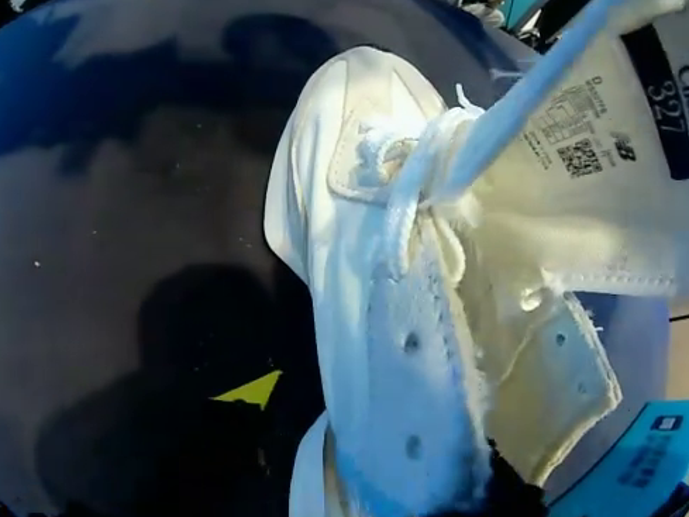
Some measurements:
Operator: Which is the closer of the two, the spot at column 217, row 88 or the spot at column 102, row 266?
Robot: spot at column 102, row 266
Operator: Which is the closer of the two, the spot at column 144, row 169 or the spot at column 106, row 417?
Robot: spot at column 106, row 417
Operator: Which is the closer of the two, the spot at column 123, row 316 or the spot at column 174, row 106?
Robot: spot at column 123, row 316
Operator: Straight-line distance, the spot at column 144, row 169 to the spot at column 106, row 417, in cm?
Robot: 13.7
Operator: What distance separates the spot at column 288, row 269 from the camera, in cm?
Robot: 14.6
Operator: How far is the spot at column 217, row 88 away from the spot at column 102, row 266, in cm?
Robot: 13.0
